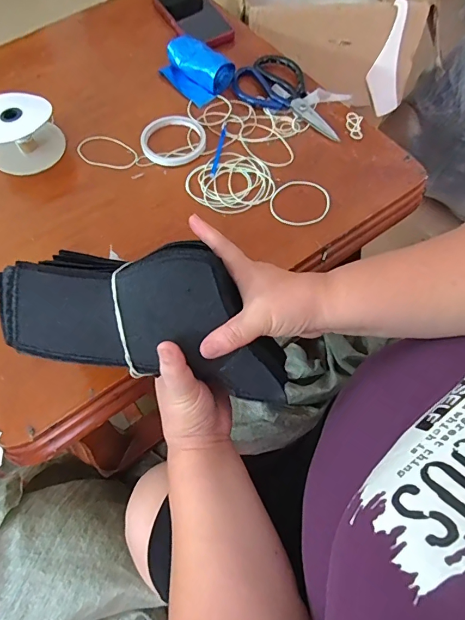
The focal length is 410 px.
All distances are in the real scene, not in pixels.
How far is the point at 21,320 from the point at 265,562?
0.267 m

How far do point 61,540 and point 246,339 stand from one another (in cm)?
41.0

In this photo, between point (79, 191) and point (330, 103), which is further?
point (330, 103)

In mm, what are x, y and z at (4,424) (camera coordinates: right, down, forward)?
(-231, 116, 393)

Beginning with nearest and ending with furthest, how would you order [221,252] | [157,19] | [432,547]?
[432,547] → [221,252] → [157,19]

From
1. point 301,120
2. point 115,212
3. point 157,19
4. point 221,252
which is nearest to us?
point 221,252

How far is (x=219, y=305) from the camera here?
327mm

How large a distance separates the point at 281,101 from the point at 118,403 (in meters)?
0.486

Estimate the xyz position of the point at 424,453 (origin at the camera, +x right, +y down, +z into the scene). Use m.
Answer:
(0.107, 0.081, 0.231)

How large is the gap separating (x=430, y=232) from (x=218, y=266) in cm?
87.3

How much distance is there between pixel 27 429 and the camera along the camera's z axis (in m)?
0.391

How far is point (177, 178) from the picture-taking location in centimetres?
55.0

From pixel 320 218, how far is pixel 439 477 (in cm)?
36.6

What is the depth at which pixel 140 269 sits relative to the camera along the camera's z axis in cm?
31.7

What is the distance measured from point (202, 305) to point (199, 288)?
0.045 feet

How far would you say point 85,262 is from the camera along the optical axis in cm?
37.8

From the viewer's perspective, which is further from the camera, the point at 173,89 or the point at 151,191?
the point at 173,89

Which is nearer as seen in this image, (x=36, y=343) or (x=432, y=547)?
(x=432, y=547)

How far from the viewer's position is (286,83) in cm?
63.2

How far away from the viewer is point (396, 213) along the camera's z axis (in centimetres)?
55.6

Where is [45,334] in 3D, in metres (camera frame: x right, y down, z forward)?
(-0.149, 0.020, 0.313)

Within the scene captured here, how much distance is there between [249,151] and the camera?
574 mm

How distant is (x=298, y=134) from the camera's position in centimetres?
59.0
